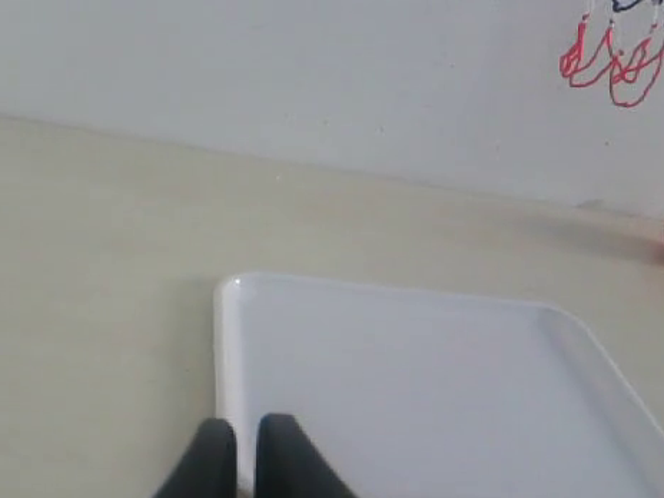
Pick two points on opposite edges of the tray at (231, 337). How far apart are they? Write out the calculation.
Actual size ≈ 26.8 cm
Opposite edges: (214, 382), (663, 431)
Size in the image = √((663 − 214)² + (431 − 382)²) = 452 px
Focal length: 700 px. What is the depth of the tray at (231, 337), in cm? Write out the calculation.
Depth = focal length × actual size / size in the image = 700 × 26.8 / 452 = 41.5 cm
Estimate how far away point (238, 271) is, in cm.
50.0
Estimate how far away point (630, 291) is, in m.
0.571
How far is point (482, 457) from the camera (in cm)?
38.4
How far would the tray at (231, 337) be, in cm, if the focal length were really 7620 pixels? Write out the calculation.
Depth = focal length × actual size / size in the image = 7620 × 26.8 / 452 = 451.8 cm
